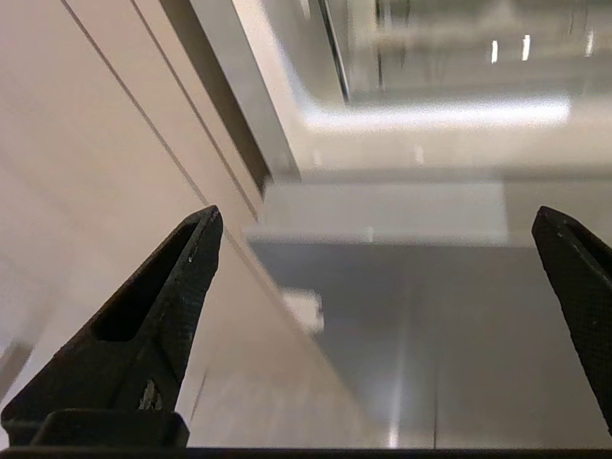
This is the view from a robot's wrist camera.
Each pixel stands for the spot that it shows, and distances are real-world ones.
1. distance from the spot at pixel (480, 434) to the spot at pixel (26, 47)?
It's about 38.9 inches.
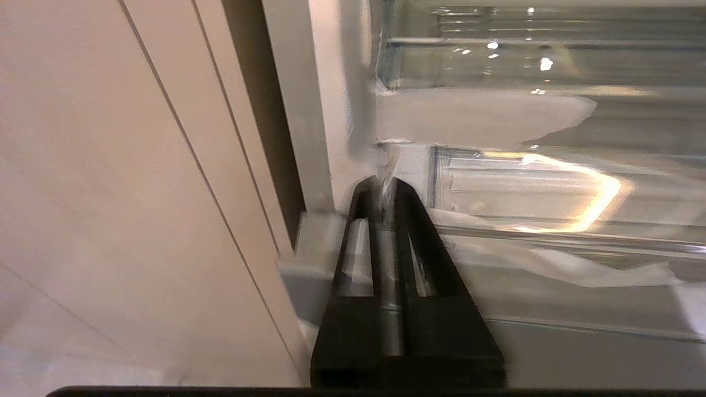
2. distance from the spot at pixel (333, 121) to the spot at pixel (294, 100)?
It's about 1.3 inches.
